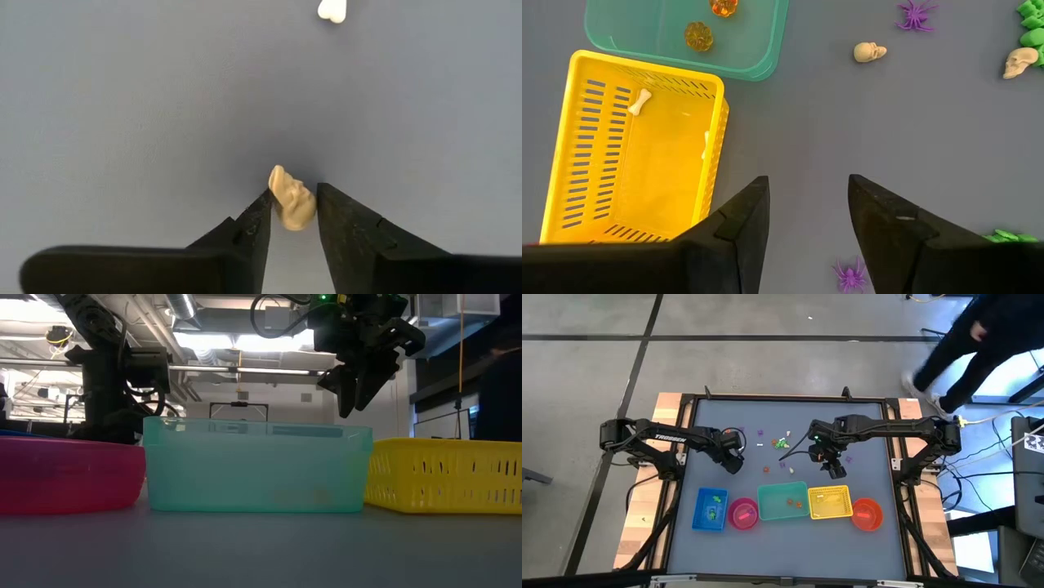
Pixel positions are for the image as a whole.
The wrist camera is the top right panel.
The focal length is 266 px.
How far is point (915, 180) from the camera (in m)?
0.214
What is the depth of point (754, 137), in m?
0.230
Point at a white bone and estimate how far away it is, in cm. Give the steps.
Position in the image: (639, 101)
Edges: (631, 113), (648, 90)
Span in pixels = sqrt((648 - 631)^2 + (113 - 90)^2) = 29 px
Physical span ≈ 2.5 cm
Depth = focal length * physical span / span in pixels = 266 * 2.5 / 29 = 22.9 cm
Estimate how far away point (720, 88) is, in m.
0.173
